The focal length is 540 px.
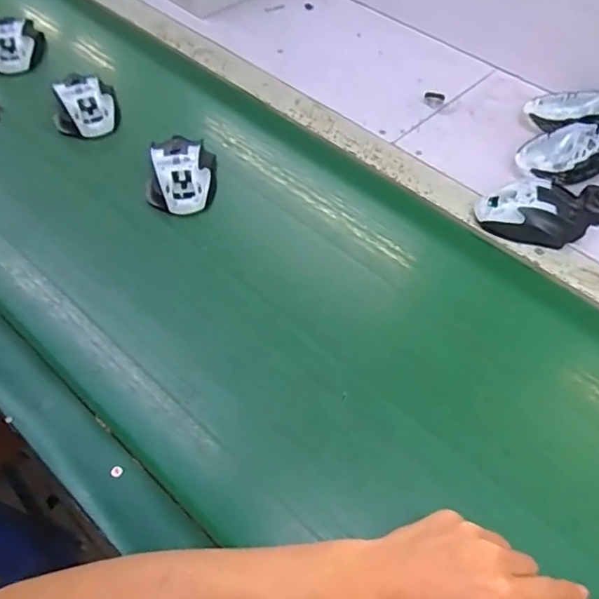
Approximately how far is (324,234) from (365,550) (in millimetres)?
332

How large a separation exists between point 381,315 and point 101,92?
45.1 centimetres

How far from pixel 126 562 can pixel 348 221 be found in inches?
15.32

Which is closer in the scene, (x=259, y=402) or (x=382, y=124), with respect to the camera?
(x=259, y=402)

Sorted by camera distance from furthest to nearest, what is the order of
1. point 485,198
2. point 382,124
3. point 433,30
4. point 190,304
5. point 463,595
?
point 433,30, point 382,124, point 485,198, point 190,304, point 463,595

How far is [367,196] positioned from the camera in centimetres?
61.9

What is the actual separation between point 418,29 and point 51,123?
541mm

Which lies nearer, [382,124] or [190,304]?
[190,304]

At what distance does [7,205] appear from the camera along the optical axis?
0.619m

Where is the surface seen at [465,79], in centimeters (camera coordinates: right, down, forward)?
(23.3, -30.5, 76.1)

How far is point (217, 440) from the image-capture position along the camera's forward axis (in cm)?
43.5

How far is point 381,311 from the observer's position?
521 mm

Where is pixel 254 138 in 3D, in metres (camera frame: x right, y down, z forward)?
(-0.052, -0.195, 0.679)

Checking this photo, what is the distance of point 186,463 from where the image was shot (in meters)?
0.427

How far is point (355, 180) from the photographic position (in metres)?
0.636

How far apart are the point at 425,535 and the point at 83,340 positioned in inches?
13.24

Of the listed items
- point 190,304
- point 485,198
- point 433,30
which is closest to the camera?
point 190,304

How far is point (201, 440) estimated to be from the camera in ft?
1.431

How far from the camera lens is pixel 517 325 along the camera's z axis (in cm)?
54.1

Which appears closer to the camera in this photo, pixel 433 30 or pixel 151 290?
pixel 151 290

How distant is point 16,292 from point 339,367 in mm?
315

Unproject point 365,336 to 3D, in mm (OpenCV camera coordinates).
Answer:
(62, 35, 497)

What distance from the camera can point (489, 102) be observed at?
0.726 m
